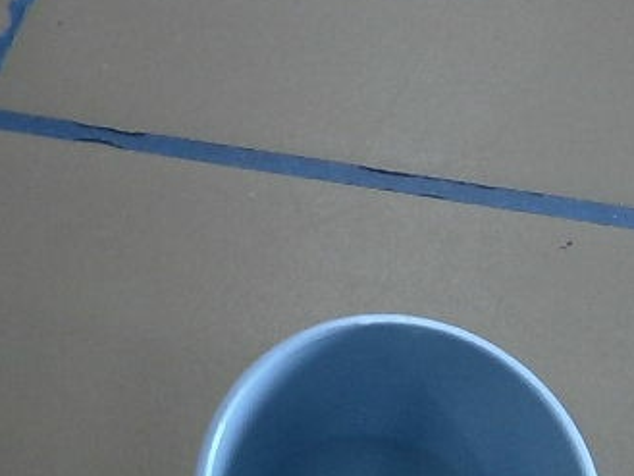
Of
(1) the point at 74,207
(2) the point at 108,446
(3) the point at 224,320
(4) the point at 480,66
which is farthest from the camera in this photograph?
(4) the point at 480,66

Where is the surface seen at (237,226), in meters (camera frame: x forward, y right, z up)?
(0.330, -0.029, 0.004)

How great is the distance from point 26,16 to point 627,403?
0.292 m

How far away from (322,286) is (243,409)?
5.33 inches

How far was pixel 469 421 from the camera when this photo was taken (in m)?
0.204

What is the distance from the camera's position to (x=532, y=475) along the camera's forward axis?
7.53 inches

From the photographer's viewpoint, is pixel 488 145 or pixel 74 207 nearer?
pixel 74 207

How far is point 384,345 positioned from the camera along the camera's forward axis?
19.2 cm

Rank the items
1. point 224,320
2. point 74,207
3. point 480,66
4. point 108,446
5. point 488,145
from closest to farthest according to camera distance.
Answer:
point 108,446, point 224,320, point 74,207, point 488,145, point 480,66

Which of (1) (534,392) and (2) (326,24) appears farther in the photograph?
(2) (326,24)

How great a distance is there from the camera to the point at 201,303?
310 millimetres

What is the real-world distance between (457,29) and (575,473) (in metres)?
0.263

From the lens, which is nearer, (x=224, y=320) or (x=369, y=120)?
(x=224, y=320)

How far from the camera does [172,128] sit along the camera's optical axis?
0.358m

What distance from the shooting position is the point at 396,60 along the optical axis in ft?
1.263

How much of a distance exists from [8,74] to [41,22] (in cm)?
3.3

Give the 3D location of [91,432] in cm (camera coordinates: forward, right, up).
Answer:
(28.1, -7.2, -6.2)

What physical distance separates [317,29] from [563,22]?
0.110m

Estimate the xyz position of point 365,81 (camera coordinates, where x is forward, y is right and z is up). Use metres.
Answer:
(0.377, 0.020, 0.065)

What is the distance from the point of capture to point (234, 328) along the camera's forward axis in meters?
0.305

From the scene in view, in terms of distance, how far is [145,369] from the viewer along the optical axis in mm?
295

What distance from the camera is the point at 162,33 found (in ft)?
1.275

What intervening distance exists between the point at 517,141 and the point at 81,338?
0.609 ft
